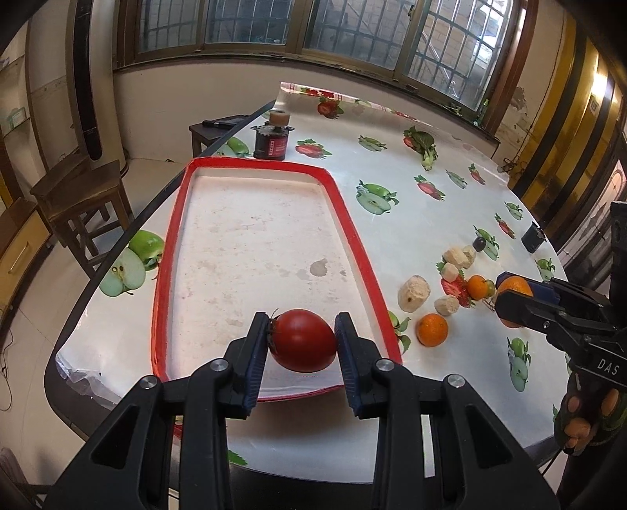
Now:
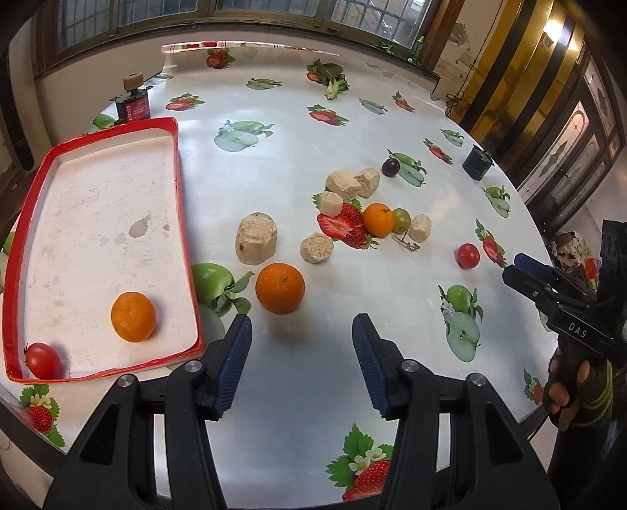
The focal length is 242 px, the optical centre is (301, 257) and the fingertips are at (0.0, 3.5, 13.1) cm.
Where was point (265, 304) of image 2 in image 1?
[423, 341]
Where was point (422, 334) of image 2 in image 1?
[497, 369]
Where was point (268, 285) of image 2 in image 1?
[432, 328]
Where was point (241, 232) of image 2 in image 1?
[411, 289]
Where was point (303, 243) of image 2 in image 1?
[439, 300]
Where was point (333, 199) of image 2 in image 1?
[453, 269]
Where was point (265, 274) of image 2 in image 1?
[429, 320]
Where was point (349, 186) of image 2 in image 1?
[462, 261]
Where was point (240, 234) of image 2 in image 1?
[409, 290]
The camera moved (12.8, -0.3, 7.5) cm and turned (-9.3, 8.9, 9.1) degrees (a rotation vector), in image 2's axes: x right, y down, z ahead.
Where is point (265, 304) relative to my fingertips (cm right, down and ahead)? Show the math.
Match in image 1: (423, 341)
Lens distortion: too large to triangulate
Depth by eye ≈ 16.8 cm
Right of the camera = (x − centre x) × depth ÷ focal length = (265 − 301) × 16.8 ÷ 242 = -2.5 cm
Down from the camera = (y − centre y) × depth ÷ focal length = (304 − 257) × 16.8 ÷ 242 = 3.3 cm
Offset = (right, down, depth) − fingertips = (-2.5, 3.3, 16.8) − (0.0, 3.5, 13.1) = (-2.5, -0.2, 3.7) cm
If I closed now, would that point be between the fingertips? no
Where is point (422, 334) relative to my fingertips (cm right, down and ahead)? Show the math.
Match in image 1: (497, 369)
Lens distortion: too large to triangulate
Depth by eye ≈ 19.8 cm
Right of the camera ≈ 11.3 cm
Down from the camera ≈ 7.2 cm
Offset = (right, down, depth) − fingertips = (11.3, 7.2, 19.8) − (0.0, 3.5, 13.1) = (11.3, 3.7, 6.7) cm
If I closed now, would that point be between the fingertips? no
